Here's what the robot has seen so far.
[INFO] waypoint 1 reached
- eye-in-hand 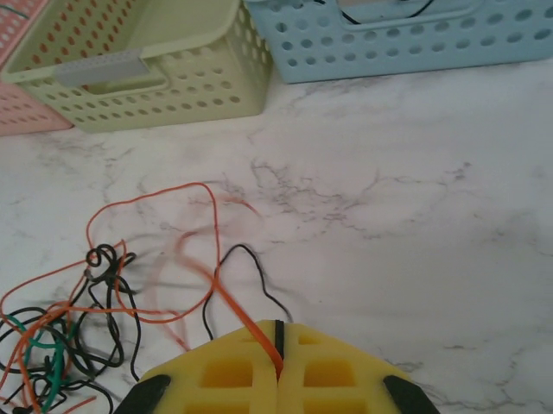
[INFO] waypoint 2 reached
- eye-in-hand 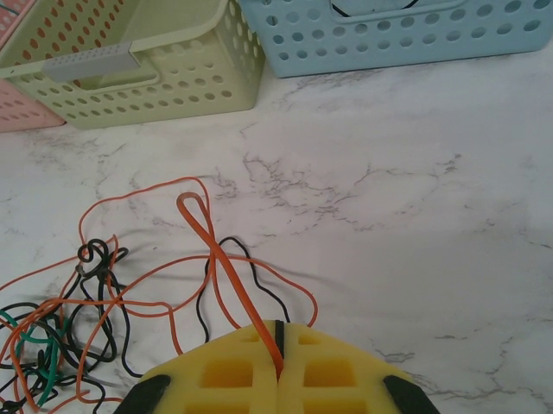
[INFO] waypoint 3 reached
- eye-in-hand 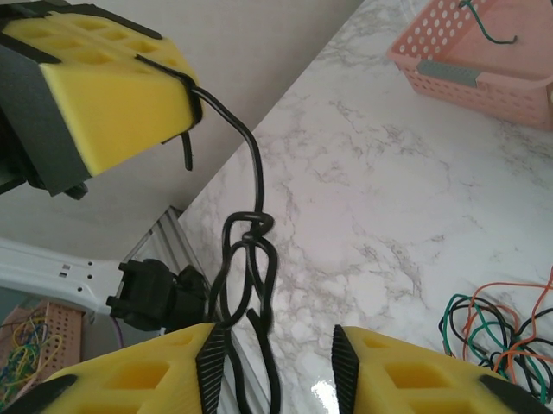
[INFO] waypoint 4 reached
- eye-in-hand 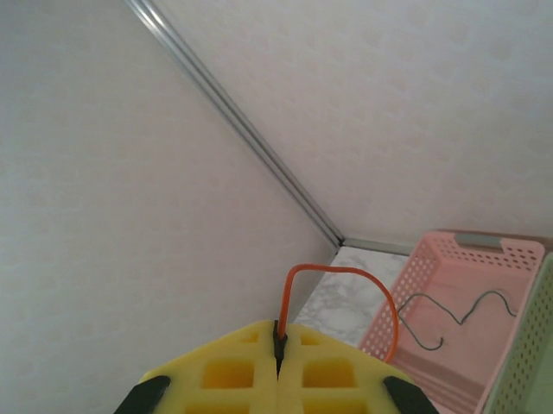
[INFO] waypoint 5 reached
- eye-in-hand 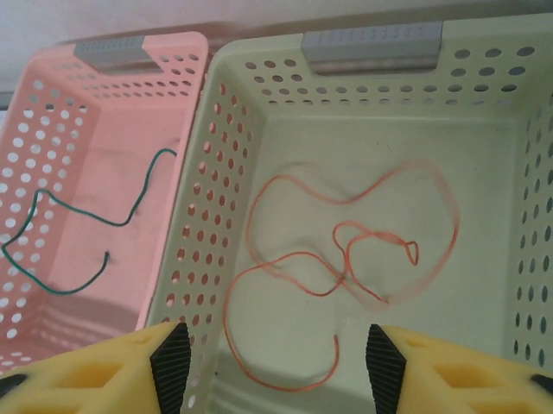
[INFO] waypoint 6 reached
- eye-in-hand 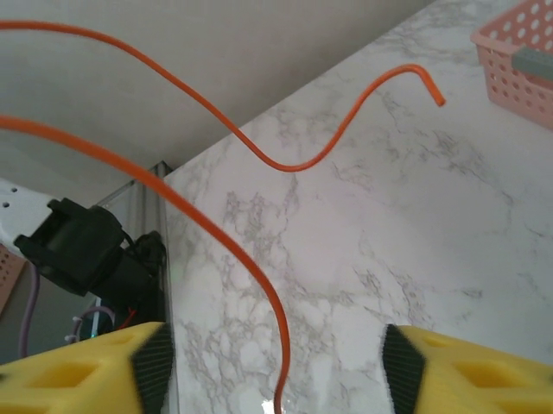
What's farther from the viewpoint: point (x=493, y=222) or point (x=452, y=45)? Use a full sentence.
Between point (x=493, y=222) and point (x=452, y=45), the one lying at greater depth is point (x=452, y=45).

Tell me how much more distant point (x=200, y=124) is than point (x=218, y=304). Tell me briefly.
The range offset of point (x=200, y=124) beyond point (x=218, y=304) is 28.3 centimeters.

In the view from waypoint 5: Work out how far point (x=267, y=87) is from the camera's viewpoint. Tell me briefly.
Measured from the camera, point (x=267, y=87) is 25.5 centimeters away.

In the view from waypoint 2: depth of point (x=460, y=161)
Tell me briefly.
Point (x=460, y=161) appears at a camera distance of 20.8 centimeters.

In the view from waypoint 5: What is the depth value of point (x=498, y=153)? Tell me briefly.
The range from the camera to point (x=498, y=153) is 22.5 centimeters.

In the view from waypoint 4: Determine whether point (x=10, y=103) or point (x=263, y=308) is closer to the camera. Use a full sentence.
Looking at point (x=10, y=103) and point (x=263, y=308), what sits nearer the lens is point (x=10, y=103).

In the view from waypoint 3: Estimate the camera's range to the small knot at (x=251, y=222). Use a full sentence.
The image puts the small knot at (x=251, y=222) at a depth of 57.8 centimeters.

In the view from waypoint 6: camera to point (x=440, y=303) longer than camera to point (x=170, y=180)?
Nope.

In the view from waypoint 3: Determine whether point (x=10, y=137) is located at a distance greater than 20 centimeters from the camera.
Nope.

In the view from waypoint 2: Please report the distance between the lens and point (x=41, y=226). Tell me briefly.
The depth of point (x=41, y=226) is 29.2 centimeters.

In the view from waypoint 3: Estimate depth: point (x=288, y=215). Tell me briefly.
By my estimate, point (x=288, y=215) is 53.5 centimeters from the camera.

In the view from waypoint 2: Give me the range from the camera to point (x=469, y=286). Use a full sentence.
From where the picture was taken, point (x=469, y=286) is about 17.5 centimeters away.

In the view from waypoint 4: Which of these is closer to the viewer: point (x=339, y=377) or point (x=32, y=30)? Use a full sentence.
Measured from the camera, the closer of point (x=339, y=377) and point (x=32, y=30) is point (x=339, y=377).

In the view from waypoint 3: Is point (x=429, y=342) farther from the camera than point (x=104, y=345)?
Nope.

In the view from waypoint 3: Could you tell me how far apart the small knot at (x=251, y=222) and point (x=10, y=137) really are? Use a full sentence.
As the crow flies, the small knot at (x=251, y=222) to point (x=10, y=137) is 45.9 centimeters.

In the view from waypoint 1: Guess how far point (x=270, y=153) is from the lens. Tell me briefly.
The scene depth at point (x=270, y=153) is 25.9 centimeters.

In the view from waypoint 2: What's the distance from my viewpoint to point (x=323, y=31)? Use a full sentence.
Seen from the camera, point (x=323, y=31) lies at a depth of 23.2 centimeters.

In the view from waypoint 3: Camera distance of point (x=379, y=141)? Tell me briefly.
The scene depth at point (x=379, y=141) is 49.2 centimeters.

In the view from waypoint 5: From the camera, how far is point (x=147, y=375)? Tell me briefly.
Point (x=147, y=375) sits 6.7 centimeters from the camera.

